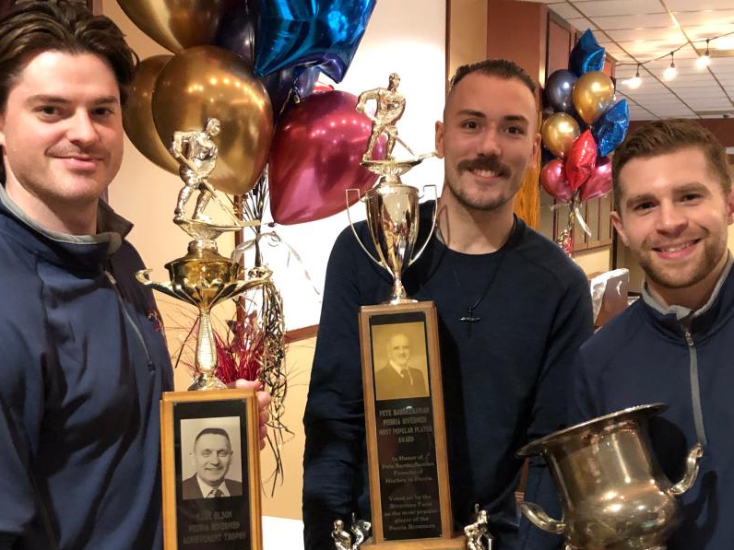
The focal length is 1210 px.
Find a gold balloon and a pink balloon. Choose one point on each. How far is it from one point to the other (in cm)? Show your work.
Gold balloon: pixel (223, 101), depth ≈ 203.5 cm
Pink balloon: pixel (318, 157), depth ≈ 225.6 cm
Difference in the image plane ≈ 15.8 cm
Depth difference = 225.6 − 203.5 = 22.1 cm
Straight-line distance = √(difference in the image plane² + depth difference²) = √(15.8² + 22.1²) = 27.2 cm
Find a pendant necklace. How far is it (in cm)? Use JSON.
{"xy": [488, 286], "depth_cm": 183.7}
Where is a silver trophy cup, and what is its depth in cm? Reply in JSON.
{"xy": [620, 509], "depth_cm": 157.4}
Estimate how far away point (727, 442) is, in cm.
165.0
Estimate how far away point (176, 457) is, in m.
1.507
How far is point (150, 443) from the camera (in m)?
1.593
